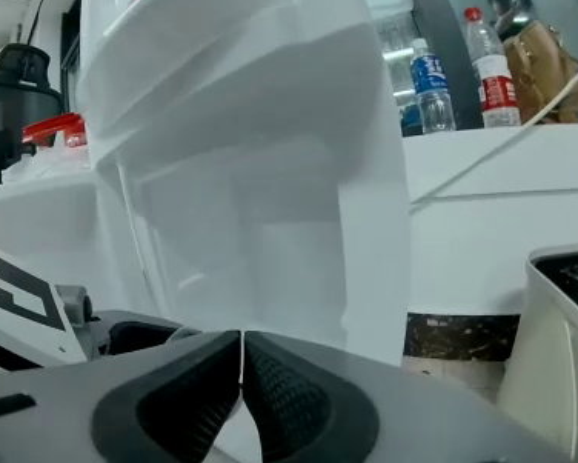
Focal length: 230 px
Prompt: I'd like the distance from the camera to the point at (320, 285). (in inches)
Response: 13.4 inches

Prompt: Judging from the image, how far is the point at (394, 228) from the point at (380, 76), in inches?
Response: 3.1 inches

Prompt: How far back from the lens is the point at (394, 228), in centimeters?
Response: 12.5 centimeters

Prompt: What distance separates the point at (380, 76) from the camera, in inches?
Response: 4.1 inches

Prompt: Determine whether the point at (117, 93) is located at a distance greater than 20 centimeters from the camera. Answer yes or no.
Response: No

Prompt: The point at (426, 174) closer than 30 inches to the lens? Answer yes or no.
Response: Yes

